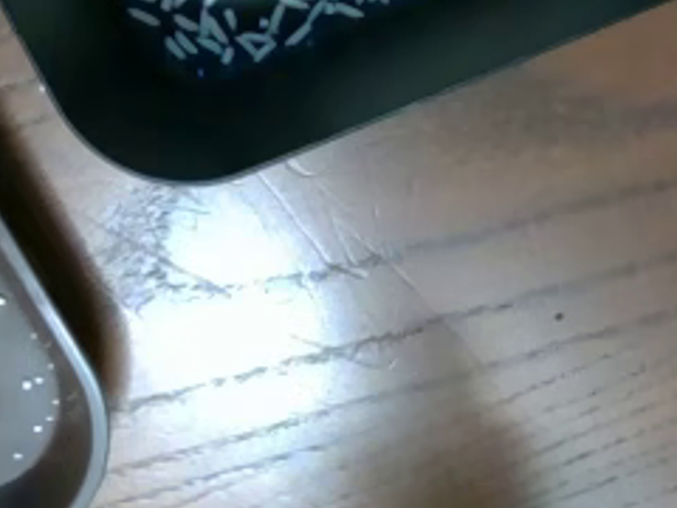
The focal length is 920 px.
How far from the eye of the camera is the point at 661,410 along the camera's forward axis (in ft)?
0.82

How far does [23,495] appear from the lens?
243 millimetres

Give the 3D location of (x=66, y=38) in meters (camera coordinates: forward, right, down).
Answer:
(0.169, -0.052, -0.041)

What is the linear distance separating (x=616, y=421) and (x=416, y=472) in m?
0.05

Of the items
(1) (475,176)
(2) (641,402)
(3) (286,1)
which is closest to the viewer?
(3) (286,1)

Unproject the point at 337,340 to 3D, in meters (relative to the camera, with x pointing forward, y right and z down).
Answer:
(0.236, -0.001, 0.021)

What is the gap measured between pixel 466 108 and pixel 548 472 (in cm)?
10.6

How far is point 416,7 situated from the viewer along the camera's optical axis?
0.634 ft

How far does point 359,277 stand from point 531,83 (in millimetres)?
62

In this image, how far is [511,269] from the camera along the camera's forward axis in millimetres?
229

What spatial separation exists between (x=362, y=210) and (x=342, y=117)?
52 mm

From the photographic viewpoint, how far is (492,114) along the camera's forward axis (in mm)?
211

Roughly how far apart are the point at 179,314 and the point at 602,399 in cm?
11.2

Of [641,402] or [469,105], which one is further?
[641,402]

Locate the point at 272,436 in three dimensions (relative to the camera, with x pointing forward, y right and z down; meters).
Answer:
(0.248, -0.018, 0.048)

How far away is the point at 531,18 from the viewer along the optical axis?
0.566ft

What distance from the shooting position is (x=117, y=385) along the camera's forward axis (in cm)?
24.0

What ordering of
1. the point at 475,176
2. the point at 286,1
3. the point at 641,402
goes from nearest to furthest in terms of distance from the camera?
the point at 286,1, the point at 475,176, the point at 641,402

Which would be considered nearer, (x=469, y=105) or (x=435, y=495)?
(x=469, y=105)

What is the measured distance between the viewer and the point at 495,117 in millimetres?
211

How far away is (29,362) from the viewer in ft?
0.76

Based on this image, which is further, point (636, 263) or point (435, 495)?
point (435, 495)
